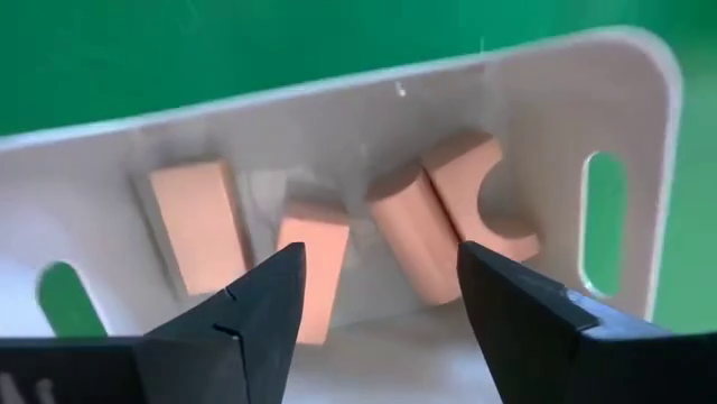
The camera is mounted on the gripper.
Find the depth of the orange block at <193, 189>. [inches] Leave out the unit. 6.3
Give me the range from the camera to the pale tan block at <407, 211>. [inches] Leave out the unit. 6.4
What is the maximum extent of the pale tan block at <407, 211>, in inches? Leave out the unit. 2.8
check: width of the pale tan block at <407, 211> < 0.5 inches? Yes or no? no
